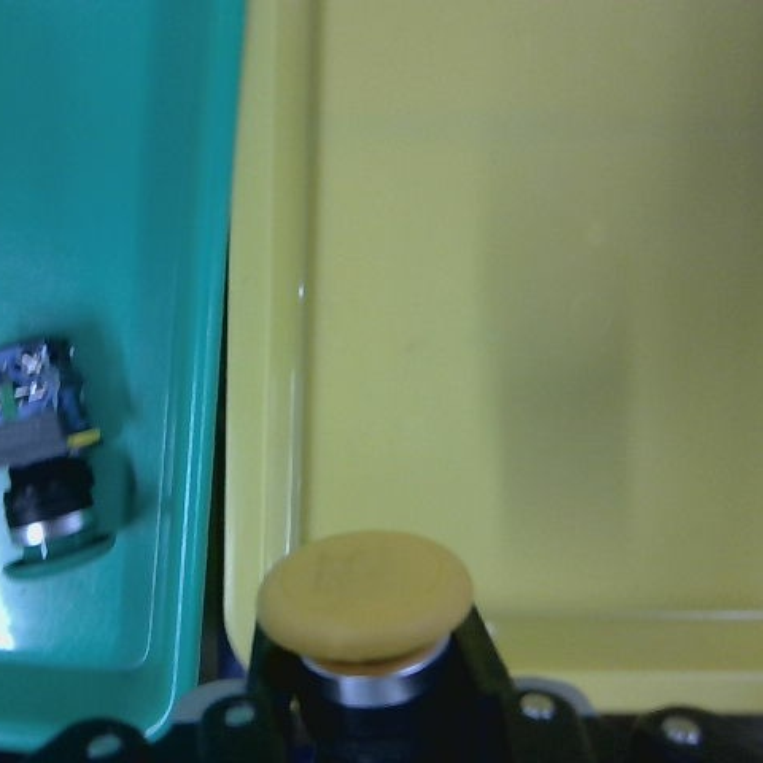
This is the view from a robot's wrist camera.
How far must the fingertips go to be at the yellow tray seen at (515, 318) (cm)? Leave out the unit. 15.2
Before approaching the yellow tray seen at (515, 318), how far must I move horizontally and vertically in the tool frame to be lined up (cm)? right by 6.3, then up by 6.8
